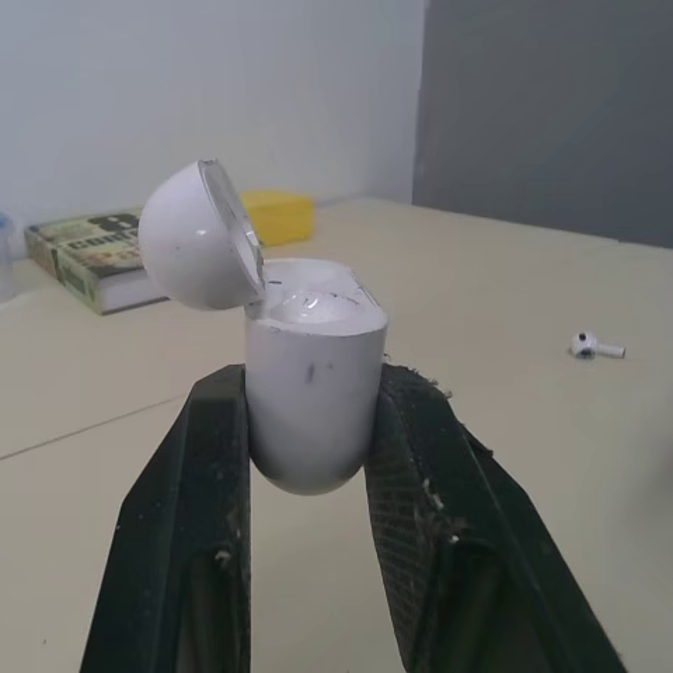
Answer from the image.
How far from the camera would you say the lid seen at <198, 244> is? Answer: about 7.1 cm
Can you estimate how wide the lid seen at <198, 244> actually is? Answer: about 1.7 cm
